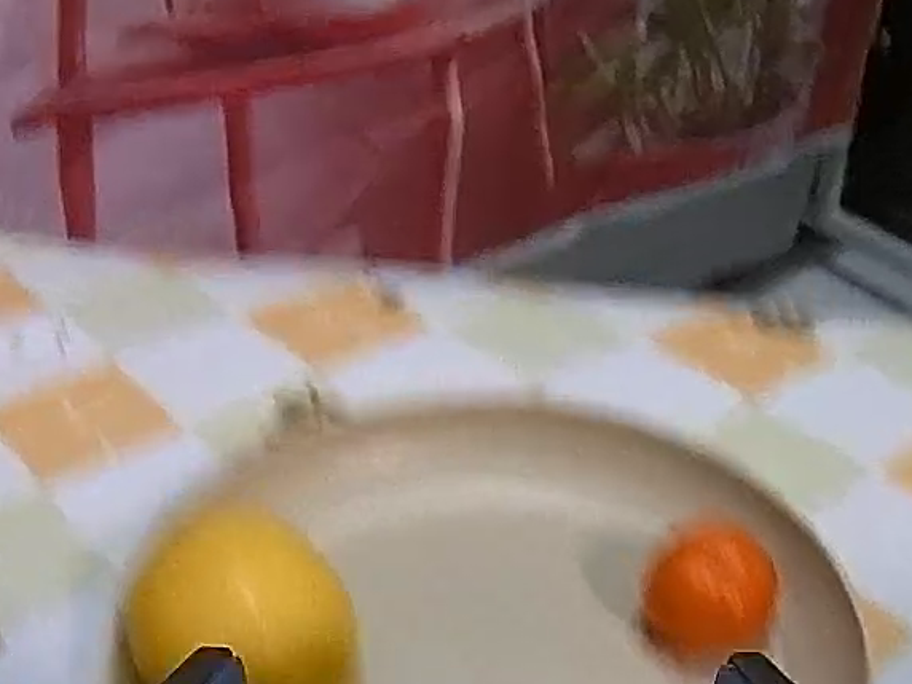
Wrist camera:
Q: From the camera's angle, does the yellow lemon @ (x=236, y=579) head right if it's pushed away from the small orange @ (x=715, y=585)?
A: no
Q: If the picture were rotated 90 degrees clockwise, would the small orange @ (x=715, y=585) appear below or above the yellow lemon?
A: below
